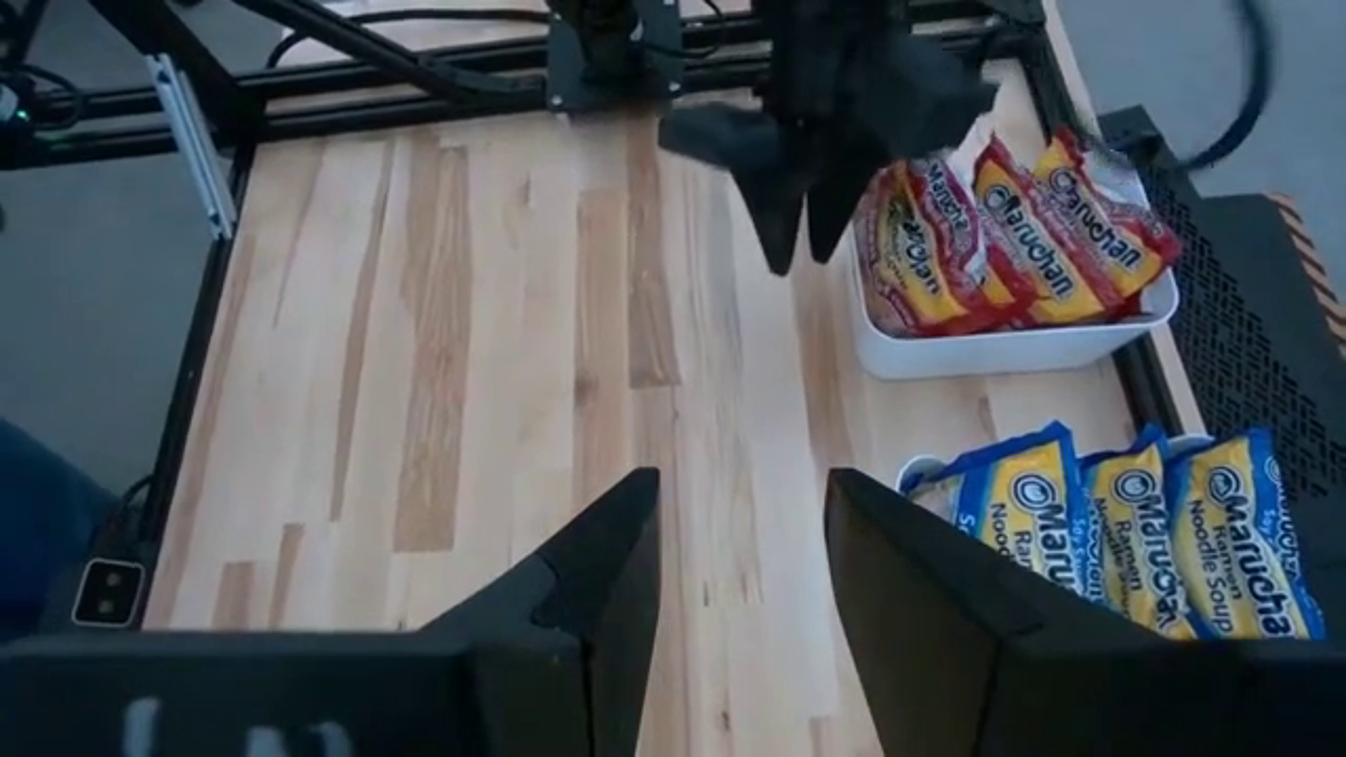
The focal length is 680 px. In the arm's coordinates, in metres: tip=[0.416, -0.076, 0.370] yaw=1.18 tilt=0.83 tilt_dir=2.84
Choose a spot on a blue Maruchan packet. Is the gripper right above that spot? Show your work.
Blue Maruchan packet: pixel (1235, 545)
Going straight down, the gripper lands at: (752, 665)
Error right in the picture ≈ 0.255 m
Error up in the picture ≈ 0.051 m
Picture right, in the arm's axes = (cos(yaw), sin(yaw)) = (cos(1.18), sin(1.18)) = (0.381, 0.925)
Picture up, in the arm's axes = (-sin(yaw), cos(yaw)) = (-0.925, 0.381)
Move = error right × picture right + error up × picture up = 0.255 × (0.381, 0.925) + 0.051 × (-0.925, 0.381) = (0.050, 0.255) m
Goal = tip + move = (0.416, -0.076) + (0.050, 0.255) = (0.466, 0.179) m
Length of the move = √(0.050² + 0.255²) = 0.260 m
Lined up (within 0.02 m)? 0.260 ≥ 0.02, so no
